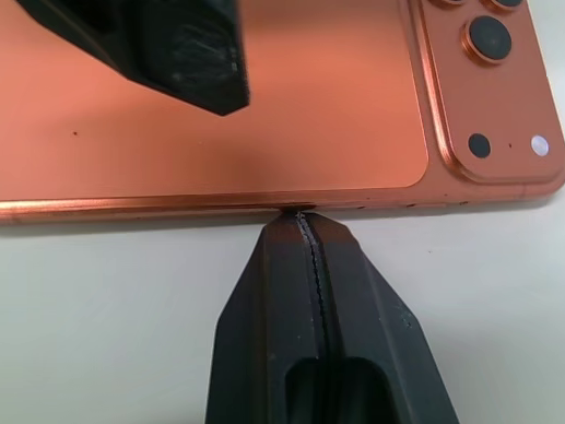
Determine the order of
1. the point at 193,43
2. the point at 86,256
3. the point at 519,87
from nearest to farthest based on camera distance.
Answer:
1. the point at 193,43
2. the point at 86,256
3. the point at 519,87

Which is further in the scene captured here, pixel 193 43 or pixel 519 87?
pixel 519 87

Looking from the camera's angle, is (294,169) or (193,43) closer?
(193,43)

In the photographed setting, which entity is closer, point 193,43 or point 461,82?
point 193,43

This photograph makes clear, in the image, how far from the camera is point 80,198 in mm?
82

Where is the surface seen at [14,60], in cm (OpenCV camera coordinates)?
(-5.4, -3.1, 8.3)

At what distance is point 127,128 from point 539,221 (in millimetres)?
121

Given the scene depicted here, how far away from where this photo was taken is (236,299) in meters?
0.069

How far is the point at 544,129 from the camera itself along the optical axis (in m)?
0.120

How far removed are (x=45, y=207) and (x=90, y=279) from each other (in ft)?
0.057

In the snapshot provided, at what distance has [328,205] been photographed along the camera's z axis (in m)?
0.098

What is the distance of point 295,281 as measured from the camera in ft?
0.226

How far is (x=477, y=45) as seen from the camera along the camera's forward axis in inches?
4.60

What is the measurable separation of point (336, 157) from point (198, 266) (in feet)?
0.129

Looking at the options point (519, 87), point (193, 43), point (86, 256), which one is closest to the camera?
point (193, 43)

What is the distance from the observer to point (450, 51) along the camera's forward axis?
11.6cm

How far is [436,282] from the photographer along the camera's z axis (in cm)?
12.0

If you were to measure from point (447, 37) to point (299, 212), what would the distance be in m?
0.066

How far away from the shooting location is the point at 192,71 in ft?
0.221

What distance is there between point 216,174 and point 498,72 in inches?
3.33

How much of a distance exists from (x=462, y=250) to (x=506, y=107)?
0.131 ft

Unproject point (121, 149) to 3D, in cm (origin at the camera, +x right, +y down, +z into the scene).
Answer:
(-3.2, -1.3, 8.5)

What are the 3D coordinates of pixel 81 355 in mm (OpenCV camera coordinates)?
(-41, 30, 87)
